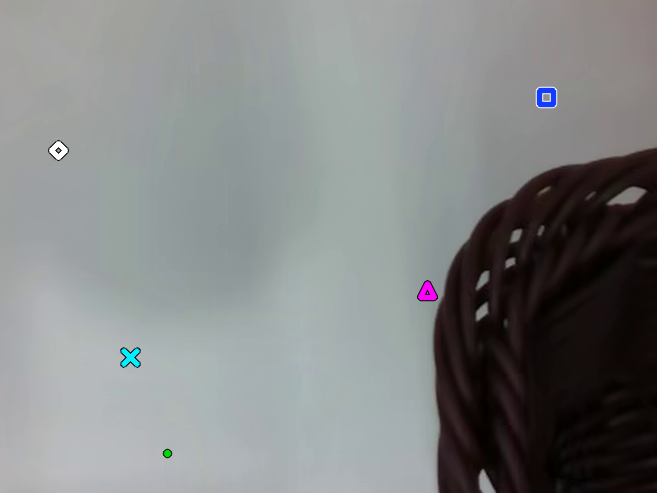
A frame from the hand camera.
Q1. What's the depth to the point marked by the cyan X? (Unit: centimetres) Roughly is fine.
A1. 28 centimeters

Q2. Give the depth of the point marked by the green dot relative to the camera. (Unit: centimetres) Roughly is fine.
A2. 28 centimeters

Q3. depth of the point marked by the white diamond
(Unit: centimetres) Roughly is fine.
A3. 29 centimeters

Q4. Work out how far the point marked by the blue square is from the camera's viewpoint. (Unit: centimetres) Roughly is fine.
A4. 28 centimeters

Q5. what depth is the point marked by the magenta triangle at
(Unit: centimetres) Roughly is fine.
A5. 27 centimeters

